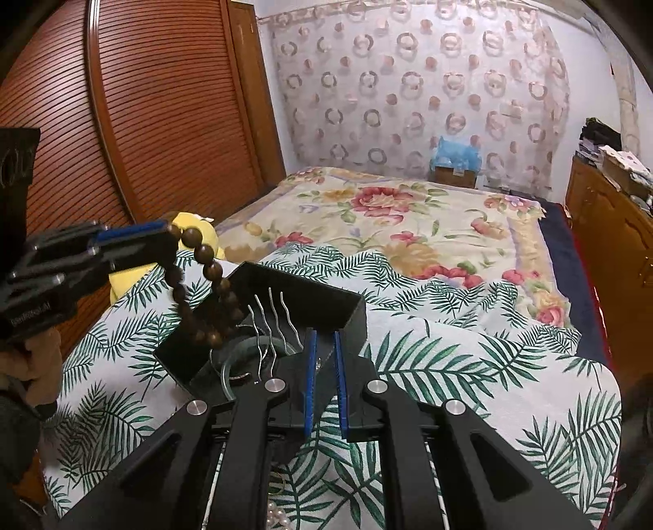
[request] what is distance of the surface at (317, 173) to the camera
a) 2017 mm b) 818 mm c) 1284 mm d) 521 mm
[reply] c
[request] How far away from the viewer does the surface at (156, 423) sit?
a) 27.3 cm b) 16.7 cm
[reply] b
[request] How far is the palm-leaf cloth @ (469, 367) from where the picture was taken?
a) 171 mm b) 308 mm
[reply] a
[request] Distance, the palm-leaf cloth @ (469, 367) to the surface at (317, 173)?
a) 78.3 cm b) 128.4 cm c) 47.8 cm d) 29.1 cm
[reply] b
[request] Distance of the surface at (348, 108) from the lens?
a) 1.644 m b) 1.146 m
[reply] a
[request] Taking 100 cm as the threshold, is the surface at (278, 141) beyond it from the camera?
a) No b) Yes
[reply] b
